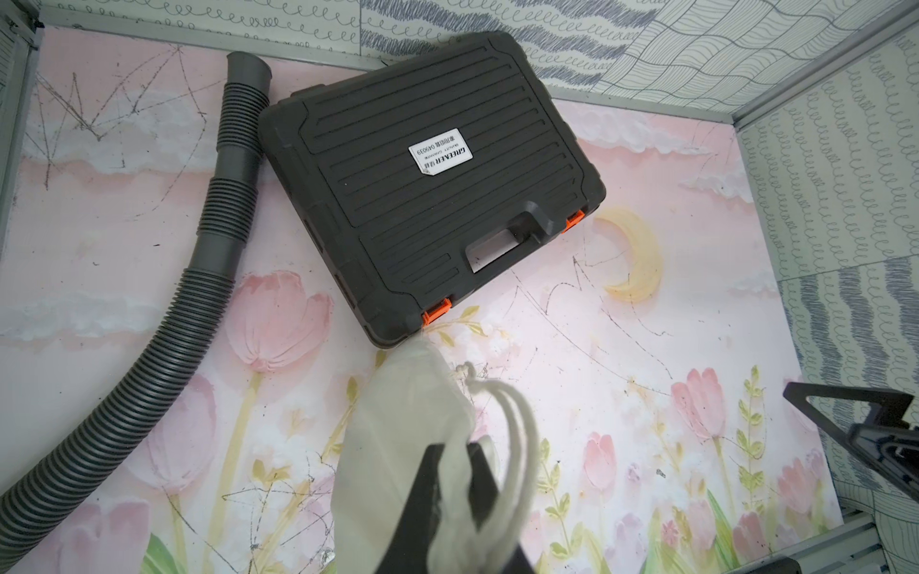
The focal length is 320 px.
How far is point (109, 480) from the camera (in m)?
0.304
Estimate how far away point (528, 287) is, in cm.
46.8
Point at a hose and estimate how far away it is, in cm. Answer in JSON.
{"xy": [97, 453], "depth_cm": 27.6}
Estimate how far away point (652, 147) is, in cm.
60.1
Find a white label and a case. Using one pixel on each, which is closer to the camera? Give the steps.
White label: at (442, 152), depth ≈ 38.6 cm
Case: at (394, 222), depth ≈ 34.9 cm
Depths: 34.9 < 38.6
Answer: case
